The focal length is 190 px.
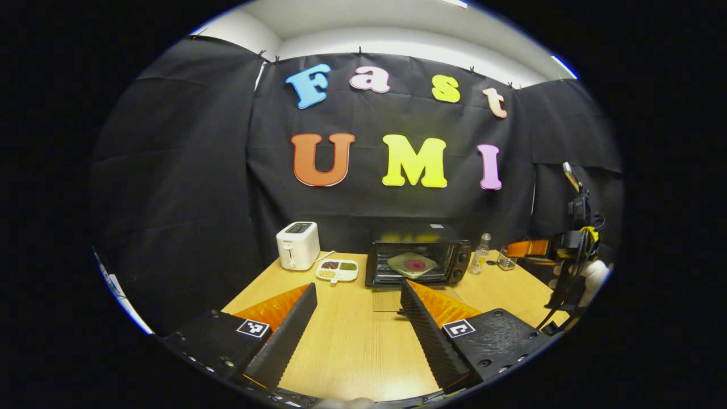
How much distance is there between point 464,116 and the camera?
2.851 feet

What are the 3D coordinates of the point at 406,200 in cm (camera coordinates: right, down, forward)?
(23.1, -4.8, 92.8)

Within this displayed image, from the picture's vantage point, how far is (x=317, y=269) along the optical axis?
66.0cm

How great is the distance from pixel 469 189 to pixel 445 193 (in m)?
0.157

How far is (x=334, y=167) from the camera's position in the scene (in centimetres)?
90.9

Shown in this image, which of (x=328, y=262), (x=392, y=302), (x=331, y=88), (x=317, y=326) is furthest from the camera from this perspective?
(x=331, y=88)

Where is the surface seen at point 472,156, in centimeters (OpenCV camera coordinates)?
(64.1, -34.3, 87.8)

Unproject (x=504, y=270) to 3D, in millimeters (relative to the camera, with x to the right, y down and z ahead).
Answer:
(652, 322, 599)

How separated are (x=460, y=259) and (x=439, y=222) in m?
0.417

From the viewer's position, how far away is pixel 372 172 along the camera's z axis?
925mm

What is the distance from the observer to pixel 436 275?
56.8cm

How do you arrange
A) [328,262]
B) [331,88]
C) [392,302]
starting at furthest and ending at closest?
[331,88] → [328,262] → [392,302]

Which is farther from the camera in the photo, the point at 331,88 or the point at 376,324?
the point at 331,88

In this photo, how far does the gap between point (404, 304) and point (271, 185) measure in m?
0.917

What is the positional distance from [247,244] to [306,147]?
664mm

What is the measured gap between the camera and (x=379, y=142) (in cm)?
91.8

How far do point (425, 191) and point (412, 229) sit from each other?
0.365m

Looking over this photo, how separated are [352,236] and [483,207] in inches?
30.86

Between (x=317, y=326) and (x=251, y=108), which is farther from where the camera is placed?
(x=251, y=108)

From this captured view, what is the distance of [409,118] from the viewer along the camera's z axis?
2.927 ft

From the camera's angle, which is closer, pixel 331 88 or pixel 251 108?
pixel 251 108

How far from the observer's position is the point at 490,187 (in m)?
0.887

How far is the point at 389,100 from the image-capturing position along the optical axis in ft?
2.838
